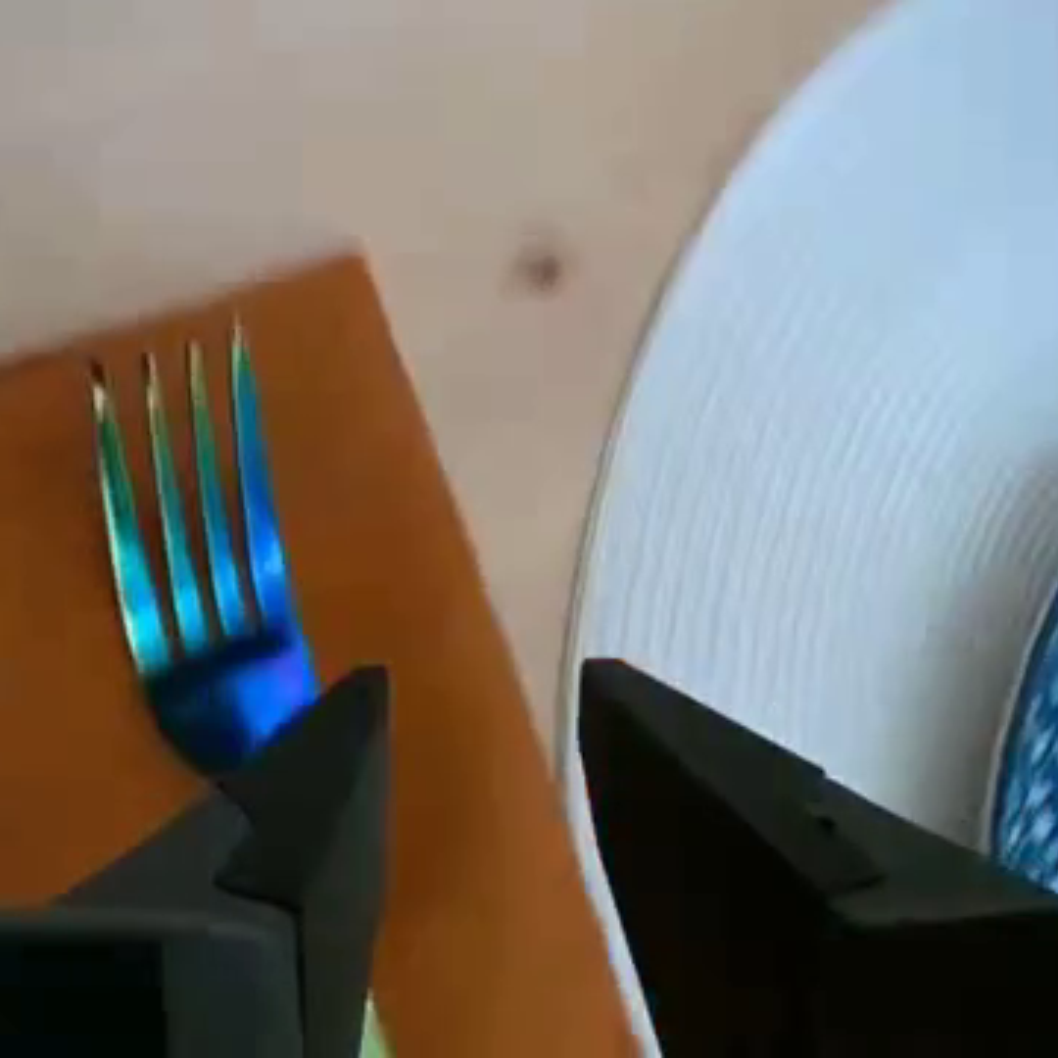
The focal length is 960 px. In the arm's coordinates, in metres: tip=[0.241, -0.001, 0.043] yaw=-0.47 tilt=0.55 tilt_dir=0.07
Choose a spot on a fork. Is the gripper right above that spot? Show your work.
Fork: pixel (230, 680)
Spot straight below the gripper: (338, 642)
Offset right in the image ≈ -0.018 m
Offset up in the image ≈ -0.004 m
Image right, in the arm's axes = (cos(yaw), sin(yaw)) = (cos(-0.47), sin(-0.47)) = (0.892, -0.453)
Image up, in the arm's axes = (-sin(yaw), cos(yaw)) = (0.453, 0.892)
Move = offset right · image right + offset up · image up = -0.018 · (0.892, -0.453) + (-0.004) · (0.453, 0.892) = (-0.018, 0.005) m
New position = tip + move = (0.241, -0.001) + (-0.018, 0.005) = (0.223, 0.004) m
Length of the move = √((-0.018)² + 0.005²) = 0.019 m
Lined up (within 0.02 m)? 0.019 < 0.02, so yes
